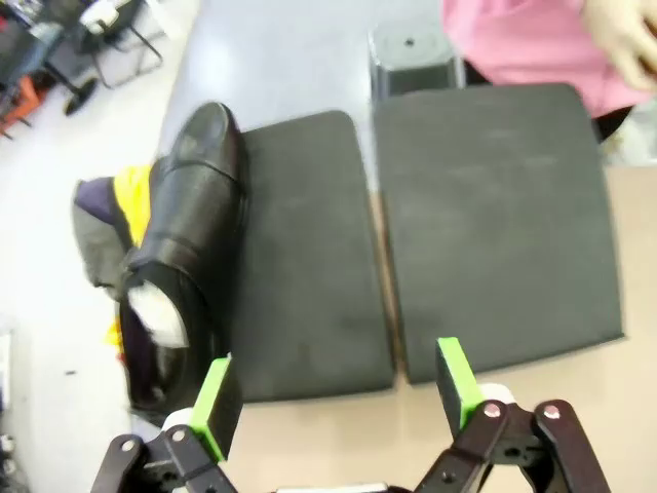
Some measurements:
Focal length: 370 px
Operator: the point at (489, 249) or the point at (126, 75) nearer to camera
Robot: the point at (489, 249)
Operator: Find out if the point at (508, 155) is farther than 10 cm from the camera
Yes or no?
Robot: yes
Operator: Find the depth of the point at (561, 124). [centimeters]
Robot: 27.9 cm
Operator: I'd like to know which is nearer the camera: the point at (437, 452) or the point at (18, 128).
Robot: the point at (437, 452)
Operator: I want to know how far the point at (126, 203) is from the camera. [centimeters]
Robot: 68.2 cm
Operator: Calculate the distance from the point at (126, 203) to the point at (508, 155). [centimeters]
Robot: 69.2 cm
